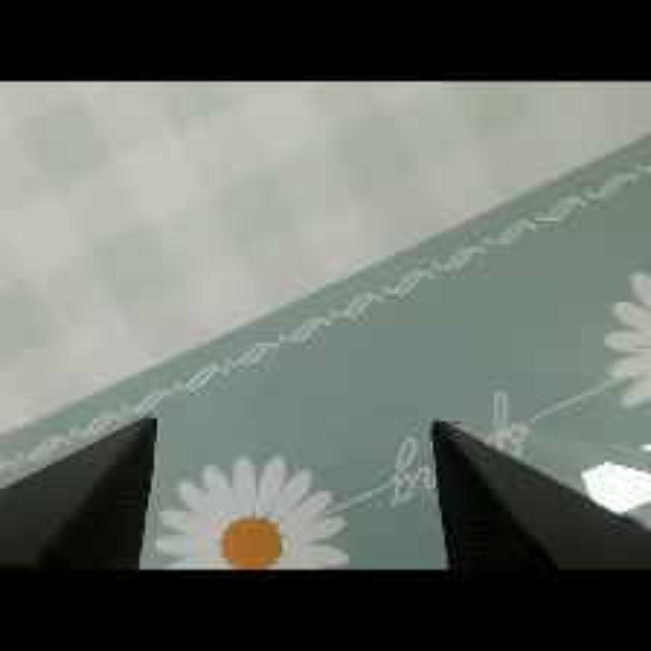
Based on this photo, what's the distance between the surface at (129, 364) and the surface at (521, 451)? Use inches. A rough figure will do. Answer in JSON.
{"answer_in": 10}
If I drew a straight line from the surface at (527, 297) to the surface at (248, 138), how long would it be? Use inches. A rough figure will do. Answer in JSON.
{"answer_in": 8}
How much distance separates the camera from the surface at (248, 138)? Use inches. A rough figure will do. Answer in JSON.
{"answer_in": 16}
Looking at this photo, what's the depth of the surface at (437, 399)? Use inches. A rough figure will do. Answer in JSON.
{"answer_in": 17}
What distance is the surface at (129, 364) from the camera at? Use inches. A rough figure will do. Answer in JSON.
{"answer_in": 16}
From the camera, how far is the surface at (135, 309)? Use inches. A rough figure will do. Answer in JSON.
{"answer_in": 16}
